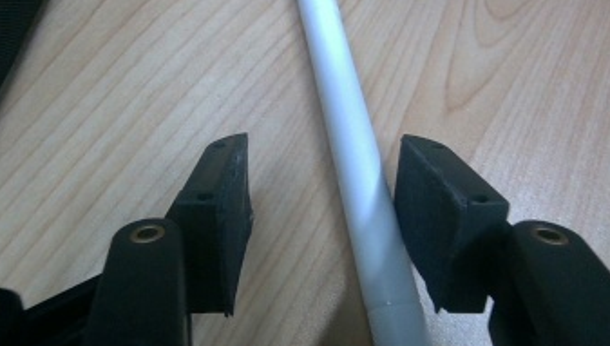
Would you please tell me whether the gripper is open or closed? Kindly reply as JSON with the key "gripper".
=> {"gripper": "open"}
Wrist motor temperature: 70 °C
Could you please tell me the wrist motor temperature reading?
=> 70 °C
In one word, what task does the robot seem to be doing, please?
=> Grasping
Could you estimate how far the surface at (194, 96) is from the camera? (in millimetres)
=> 123mm.
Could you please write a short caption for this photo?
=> White rod between gripper fingers
is the surface at (33, 292) nearer to camera compared to the surface at (165, 15)
(yes/no)
=> Yes.
How far into the scene is the pale wood-grain desk near (538, 48), counting from the camera? (in millimetres)
=> 138mm.
